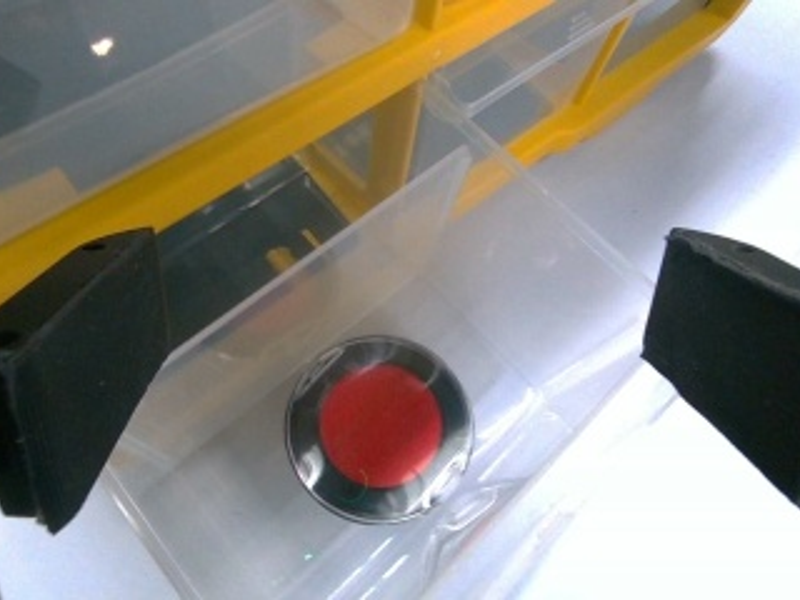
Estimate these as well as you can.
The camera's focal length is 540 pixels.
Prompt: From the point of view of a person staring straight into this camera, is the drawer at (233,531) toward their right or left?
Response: right

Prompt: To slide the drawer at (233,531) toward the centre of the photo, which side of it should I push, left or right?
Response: left

